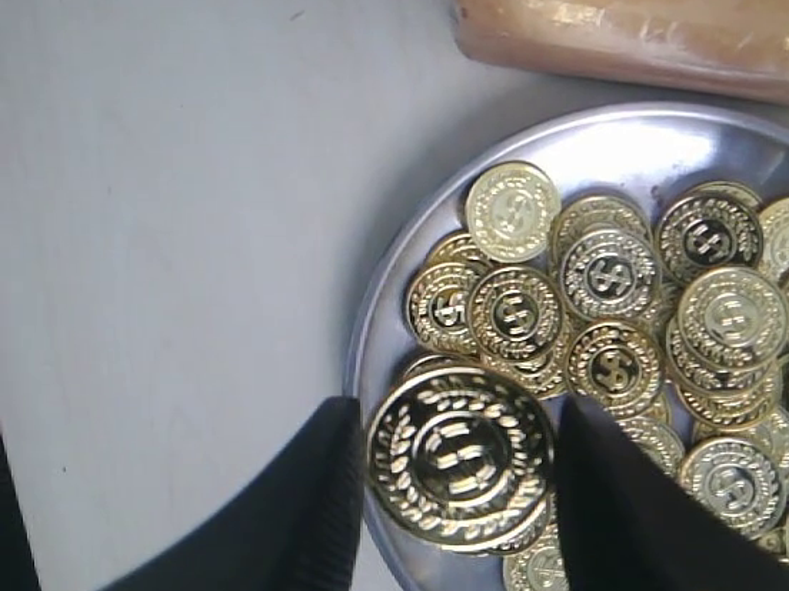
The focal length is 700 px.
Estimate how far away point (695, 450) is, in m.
0.239
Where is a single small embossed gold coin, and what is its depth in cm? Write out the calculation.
Location: (460, 466)
Edge pixels: (457, 550), (461, 366)
Span in pixels = sqrt((461 - 457)**2 + (550 - 366)**2) = 184 px
Real span ~ 3.4 cm
Distance = focal length * real span / span in pixels = 700 * 3.4 / 184 = 12.9 cm
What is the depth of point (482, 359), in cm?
24.6
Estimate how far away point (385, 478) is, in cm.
12.6
